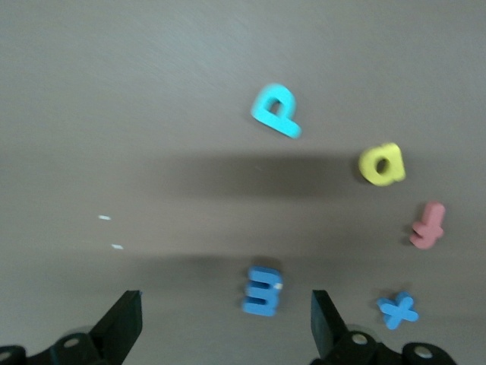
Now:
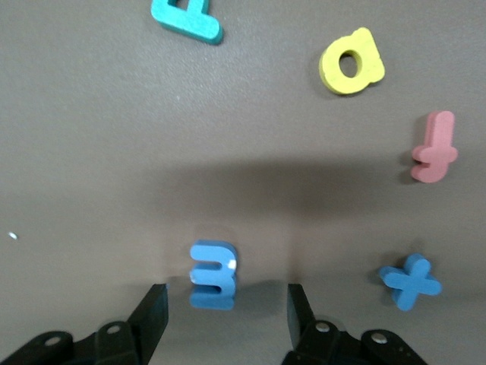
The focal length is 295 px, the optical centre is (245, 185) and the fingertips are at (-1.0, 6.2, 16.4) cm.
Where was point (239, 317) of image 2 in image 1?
[275, 321]
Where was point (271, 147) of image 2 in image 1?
[317, 210]
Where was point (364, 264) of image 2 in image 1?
[368, 294]
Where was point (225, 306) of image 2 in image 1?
[268, 314]
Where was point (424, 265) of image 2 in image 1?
[409, 300]
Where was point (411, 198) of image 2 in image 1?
[407, 255]
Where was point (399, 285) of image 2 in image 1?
[390, 312]
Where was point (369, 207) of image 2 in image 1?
[377, 257]
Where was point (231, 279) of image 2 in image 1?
[275, 296]
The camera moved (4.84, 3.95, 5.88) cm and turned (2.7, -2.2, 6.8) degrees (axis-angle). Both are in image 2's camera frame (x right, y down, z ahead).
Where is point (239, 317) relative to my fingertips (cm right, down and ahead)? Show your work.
Same point in image 1: (275, 321)
Lens distortion: small
With the camera's turn undone = (275, 321) rotated by (-2.7, 2.2, -6.8) degrees = (305, 334)
Parallax in x = 305 - 239 = 66 px
Pixels from centre = 305 - 245 = 60 px
Depth = (focal length · move right - pixels from centre · move ahead) / parallax = (295 · 4.84 - 60 · 5.88) / 66 = (1427.8 - 352.8) / 66 = 1075 / 66 = 16.3 cm
Right of the camera = (x - centre x) · depth / focal length = (239 - 245) · 16.3 / 295 = -0.3 cm
Down from the camera = (y - centre y) · depth / focal length = (317 - 185) · 16.3 / 295 = 7.3 cm
Offset = (right, down, depth) - fingertips = (-0.3, 7.3, 16.3) - (-1.0, 6.2, 16.4) = (0.7, 1.1, -0.1) cm
Would the fingertips close on that exact spot? maybe
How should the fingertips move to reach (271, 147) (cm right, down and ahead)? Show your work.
Same point in image 1: (317, 210)
Lens distortion: small
With the camera's turn undone = (317, 210) rotated by (-2.7, 2.2, -6.8) degrees = (333, 215)
Parallax in y = 215 - 147 = 68 px
Pixels from centre = 215 - 185 = 30 px
Depth = (focal length · move down - pixels from centre · move ahead) / parallax = (295 · 3.95 - 30 · 5.88) / 68 = (1165.25 - 176.4) / 68 = 988.85 / 68 = 14.5 cm
Right of the camera = (x - centre x) · depth / focal length = (271 - 245) · 14.5 / 295 = 1.3 cm
Down from the camera = (y - centre y) · depth / focal length = (147 - 185) · 14.5 / 295 = -1.9 cm
Offset = (right, down, depth) - fingertips = (1.3, -1.9, 14.5) - (-1.0, 6.2, 16.4) = (2.3, -8.1, -1.9) cm
Would the fingertips close on that exact spot? no
